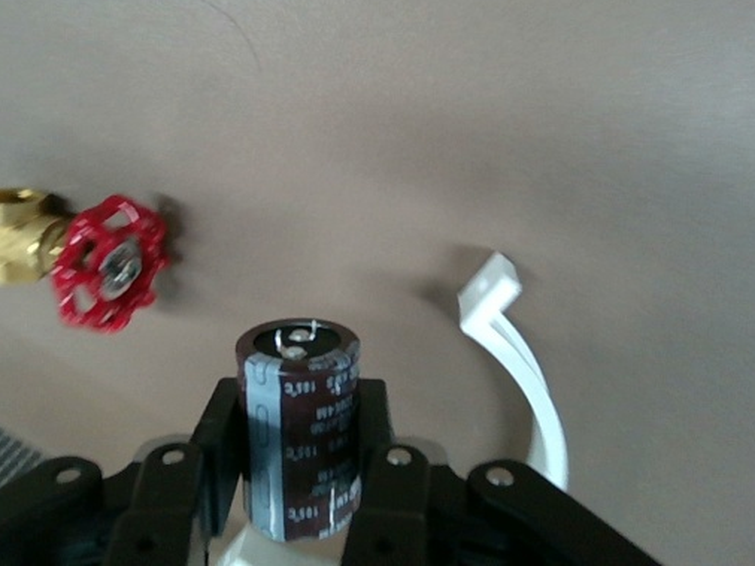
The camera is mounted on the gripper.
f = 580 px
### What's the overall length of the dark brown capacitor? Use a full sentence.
Judging from the image, the dark brown capacitor is about 2.0 inches long.

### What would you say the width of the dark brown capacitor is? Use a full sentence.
The span of the dark brown capacitor from edge to edge is 1.0 inches.

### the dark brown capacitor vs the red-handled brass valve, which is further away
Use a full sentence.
Of the dark brown capacitor and the red-handled brass valve, the camera is farther from the red-handled brass valve.

